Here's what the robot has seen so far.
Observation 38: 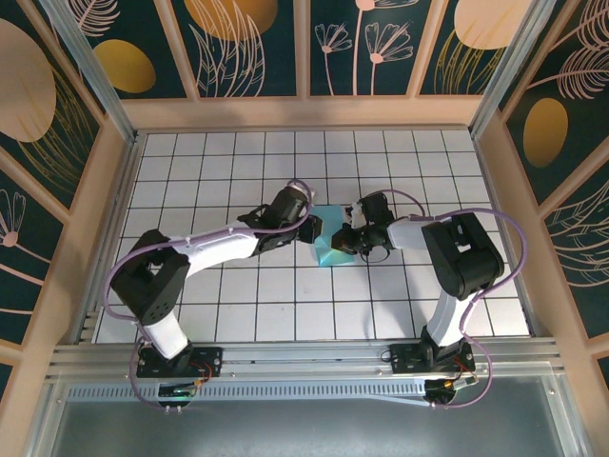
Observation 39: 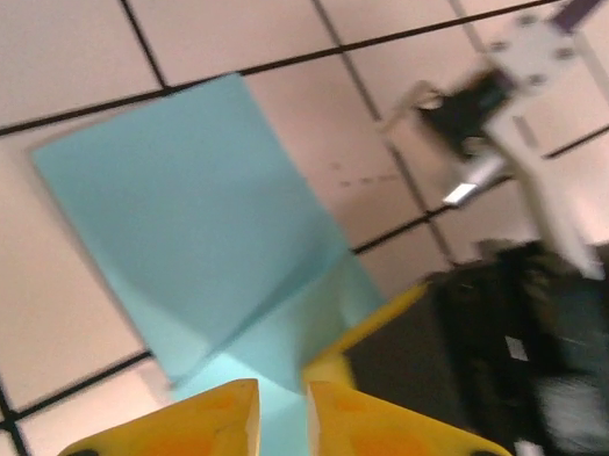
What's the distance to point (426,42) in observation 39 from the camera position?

27.6 cm

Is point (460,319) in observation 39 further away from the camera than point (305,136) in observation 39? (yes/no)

no

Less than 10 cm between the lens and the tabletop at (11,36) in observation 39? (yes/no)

no

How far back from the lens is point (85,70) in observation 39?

18.8 cm

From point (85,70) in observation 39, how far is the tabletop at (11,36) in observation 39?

3.0 cm

